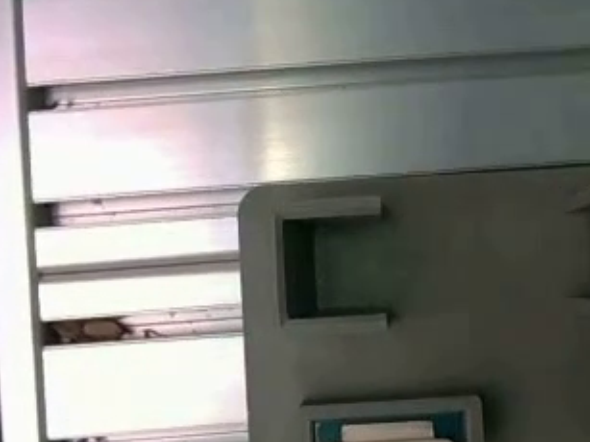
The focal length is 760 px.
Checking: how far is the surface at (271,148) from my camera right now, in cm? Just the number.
26.1
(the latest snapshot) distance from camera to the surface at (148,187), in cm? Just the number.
26.6
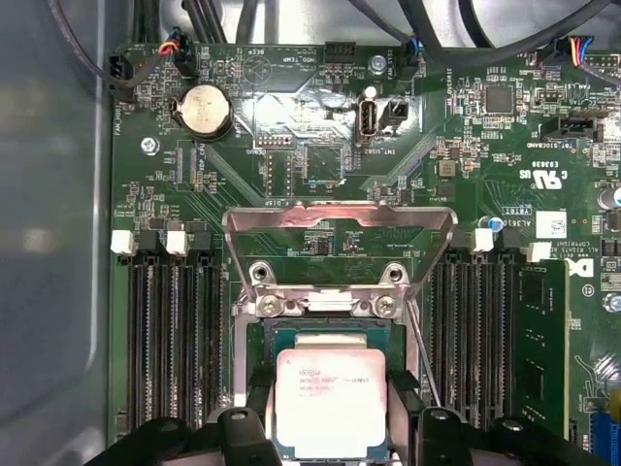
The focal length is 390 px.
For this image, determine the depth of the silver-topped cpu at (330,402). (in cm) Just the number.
14.4
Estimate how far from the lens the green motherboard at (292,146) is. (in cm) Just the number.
16.1
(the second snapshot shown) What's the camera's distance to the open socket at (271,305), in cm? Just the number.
15.4
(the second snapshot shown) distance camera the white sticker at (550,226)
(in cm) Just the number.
16.1
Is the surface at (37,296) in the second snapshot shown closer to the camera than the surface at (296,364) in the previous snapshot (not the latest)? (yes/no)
yes
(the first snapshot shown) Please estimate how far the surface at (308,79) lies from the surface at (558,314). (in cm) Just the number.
11.5
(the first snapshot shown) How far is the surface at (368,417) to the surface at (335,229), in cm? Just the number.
6.2
